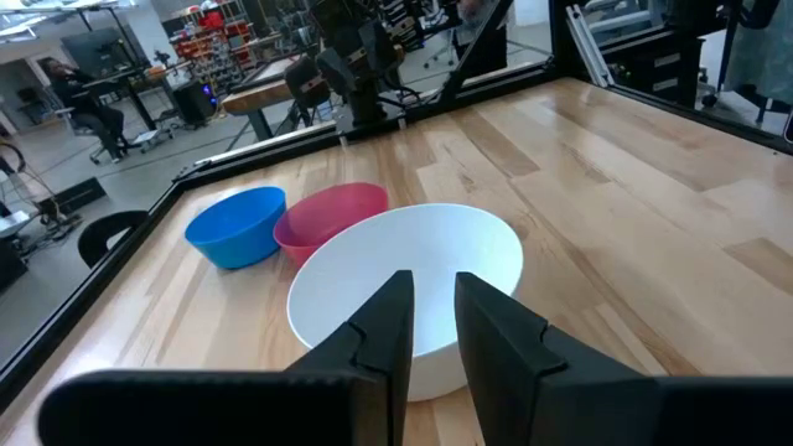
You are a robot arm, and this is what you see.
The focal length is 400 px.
**Tell me how far into the scene the red-pink translucent plastic bowl at <330, 213> sits, measured from the camera. In centimeters, please.**
47.2 cm from the camera.

**Give the depth of the large white round plastic bowl at <434, 252> relative to the camera. In centimeters, please.**
32.5 cm, roughly.

**What is the lateral distance, with direction, from the gripper tips to the red-pink translucent plastic bowl at <330, 213>? In centimeters, please.**
From here, 9.3 cm left.

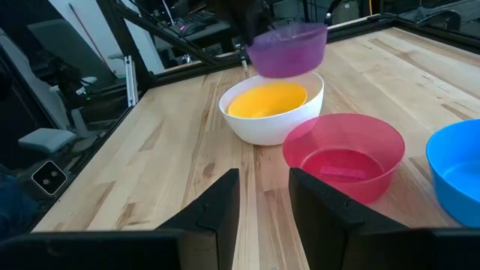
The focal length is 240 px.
**Tell me how far into the scene the blue bowl at <457, 169> sits, measured from the camera. In centimeters, please.**
24.0 cm from the camera.

**Give the depth of the red-pink bowl at <344, 157> relative to the camera. In centimeters, please.**
29.3 cm, roughly.

**What is the lateral distance, with direction, from the gripper tips to the blue bowl at <457, 169>? In centimeters, please.**
From here, 20.2 cm right.

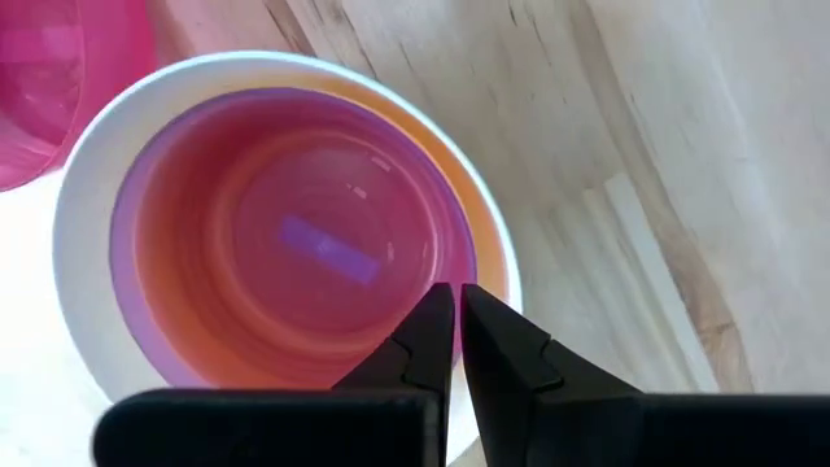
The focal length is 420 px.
**Tell me how far into the scene the purple bowl at <292, 240> sits, measured from the camera. In centimeters, please.**
17.4 cm from the camera.

**What is the lateral distance, with direction, from the gripper tips to the purple bowl at <292, 240>? In centimeters, please.**
From here, 6.3 cm left.

